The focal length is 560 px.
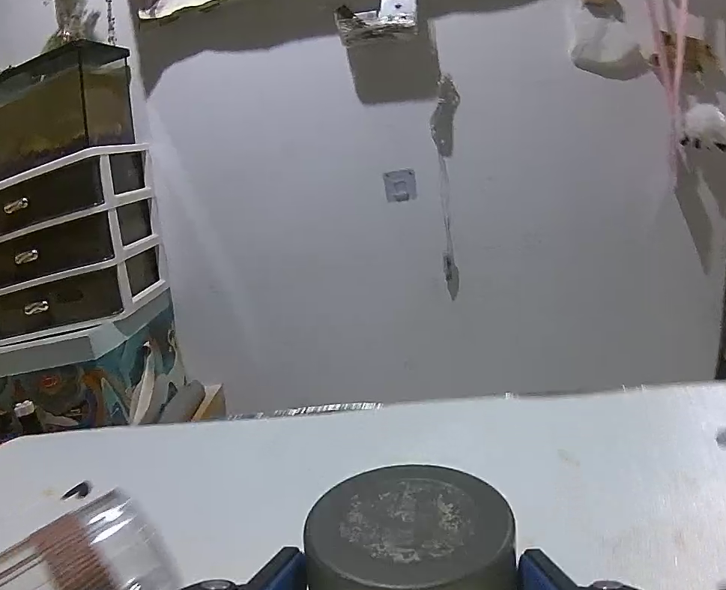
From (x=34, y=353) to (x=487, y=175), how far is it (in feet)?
2.790

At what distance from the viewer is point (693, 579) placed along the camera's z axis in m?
0.234

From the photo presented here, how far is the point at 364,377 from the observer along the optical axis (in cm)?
113.0

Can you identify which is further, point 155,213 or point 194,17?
point 155,213

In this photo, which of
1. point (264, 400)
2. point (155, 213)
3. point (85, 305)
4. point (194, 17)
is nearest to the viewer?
point (85, 305)

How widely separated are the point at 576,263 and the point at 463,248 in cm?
22.2

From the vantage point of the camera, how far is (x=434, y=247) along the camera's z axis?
3.472 feet

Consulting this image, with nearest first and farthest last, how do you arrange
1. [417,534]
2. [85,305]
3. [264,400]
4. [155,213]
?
[417,534], [85,305], [155,213], [264,400]

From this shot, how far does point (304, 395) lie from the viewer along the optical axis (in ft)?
3.779

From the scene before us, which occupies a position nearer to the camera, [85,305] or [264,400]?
[85,305]

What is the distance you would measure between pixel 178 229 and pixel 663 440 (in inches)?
37.83

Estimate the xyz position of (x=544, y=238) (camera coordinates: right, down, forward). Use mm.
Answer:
(339, -118, 1030)

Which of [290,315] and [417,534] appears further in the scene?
[290,315]

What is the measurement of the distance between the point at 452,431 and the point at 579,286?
2.388ft

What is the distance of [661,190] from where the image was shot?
0.976 m

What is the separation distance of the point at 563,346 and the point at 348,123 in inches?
23.72

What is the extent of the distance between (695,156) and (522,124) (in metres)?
0.351

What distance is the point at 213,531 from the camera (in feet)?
1.095

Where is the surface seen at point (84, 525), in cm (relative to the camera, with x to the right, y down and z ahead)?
(-13.8, 10.2, 23.1)

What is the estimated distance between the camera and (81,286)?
2.896 feet

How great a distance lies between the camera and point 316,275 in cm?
108.9

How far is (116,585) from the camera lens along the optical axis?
211 mm

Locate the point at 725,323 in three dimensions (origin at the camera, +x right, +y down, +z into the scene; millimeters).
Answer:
(789, 22, 1050)
